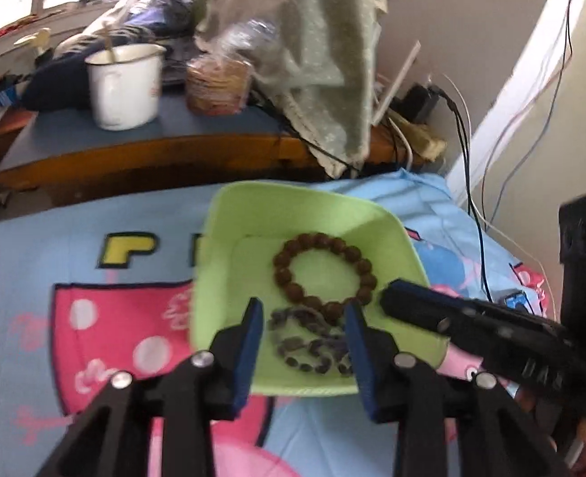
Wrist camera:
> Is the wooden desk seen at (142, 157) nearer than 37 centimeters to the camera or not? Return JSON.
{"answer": true}
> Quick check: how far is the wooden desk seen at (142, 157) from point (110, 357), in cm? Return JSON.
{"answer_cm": 21.1}
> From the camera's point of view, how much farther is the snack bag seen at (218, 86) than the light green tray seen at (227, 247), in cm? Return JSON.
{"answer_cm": 5.5}
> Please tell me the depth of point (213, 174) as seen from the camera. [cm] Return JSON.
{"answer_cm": 32.0}
